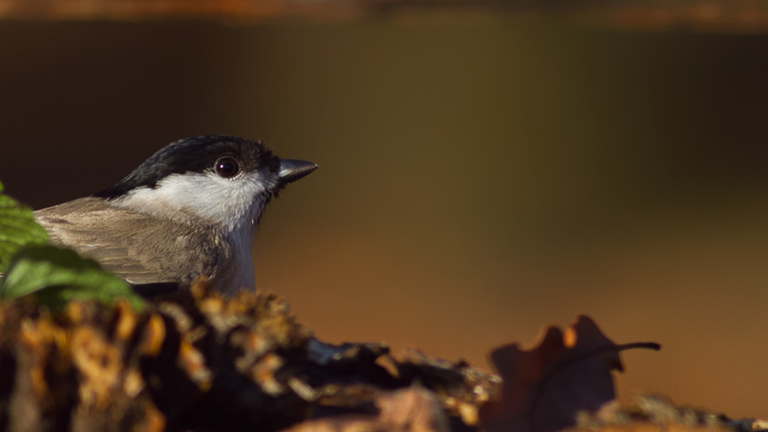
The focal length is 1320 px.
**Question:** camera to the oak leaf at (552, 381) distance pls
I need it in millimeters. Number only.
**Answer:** 219

